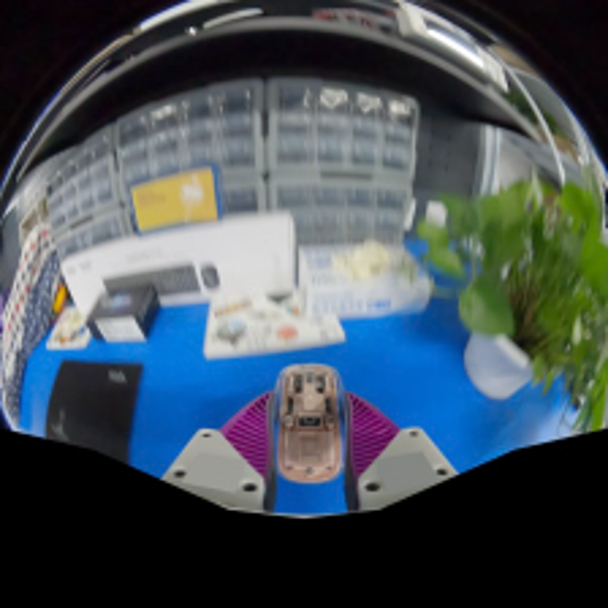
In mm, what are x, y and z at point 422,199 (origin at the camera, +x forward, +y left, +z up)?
(573, -336, 296)

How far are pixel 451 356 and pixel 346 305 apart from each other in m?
0.192

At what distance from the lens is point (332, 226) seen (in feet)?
1.450

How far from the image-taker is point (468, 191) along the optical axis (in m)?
0.561

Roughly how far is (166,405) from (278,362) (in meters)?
0.166

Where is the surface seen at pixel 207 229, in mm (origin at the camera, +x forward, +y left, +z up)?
(335, 150, 115)

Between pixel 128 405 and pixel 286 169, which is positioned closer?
pixel 128 405

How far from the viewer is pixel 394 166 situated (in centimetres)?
37.7

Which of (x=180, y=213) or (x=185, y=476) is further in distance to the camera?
(x=180, y=213)

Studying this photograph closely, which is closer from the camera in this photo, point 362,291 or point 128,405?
point 128,405

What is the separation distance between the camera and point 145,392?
0.849ft

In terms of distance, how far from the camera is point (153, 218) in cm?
30.3

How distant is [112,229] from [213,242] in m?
0.252

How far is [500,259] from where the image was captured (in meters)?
0.171

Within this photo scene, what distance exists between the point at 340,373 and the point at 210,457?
242mm

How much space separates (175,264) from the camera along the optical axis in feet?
1.183

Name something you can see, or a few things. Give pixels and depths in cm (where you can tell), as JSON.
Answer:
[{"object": "white pot", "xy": [498, 362], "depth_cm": 21.8}, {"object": "small white tray", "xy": [272, 327], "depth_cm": 36.7}, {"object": "green plant", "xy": [530, 251]}]

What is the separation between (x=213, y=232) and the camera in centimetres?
34.0
